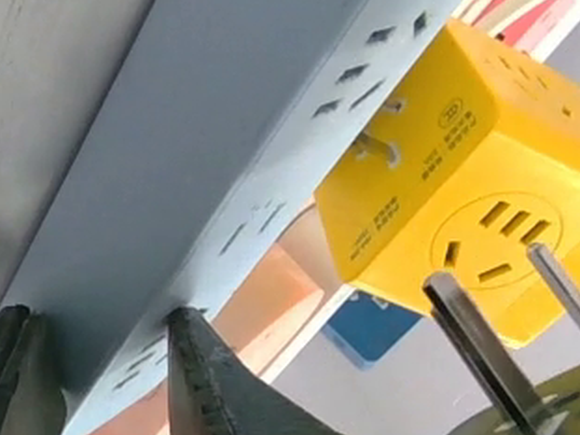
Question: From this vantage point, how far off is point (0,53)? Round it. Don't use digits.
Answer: four inches

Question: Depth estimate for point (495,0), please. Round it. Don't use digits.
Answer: eleven inches

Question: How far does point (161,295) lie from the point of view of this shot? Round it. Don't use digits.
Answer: five inches

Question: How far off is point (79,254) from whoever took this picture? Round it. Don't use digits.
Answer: five inches

